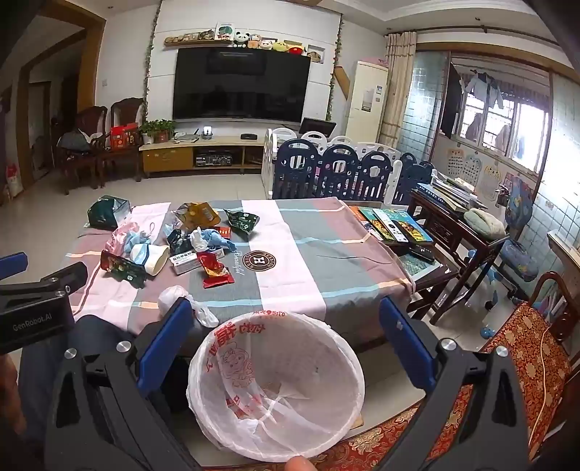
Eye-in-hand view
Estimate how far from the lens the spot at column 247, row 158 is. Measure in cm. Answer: 250.8
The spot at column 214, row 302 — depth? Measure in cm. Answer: 42.2
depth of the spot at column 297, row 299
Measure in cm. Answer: 46.2
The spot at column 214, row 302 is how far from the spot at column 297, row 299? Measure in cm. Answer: 17.3
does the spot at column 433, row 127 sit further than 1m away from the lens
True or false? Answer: True.
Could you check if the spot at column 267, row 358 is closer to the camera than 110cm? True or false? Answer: True.
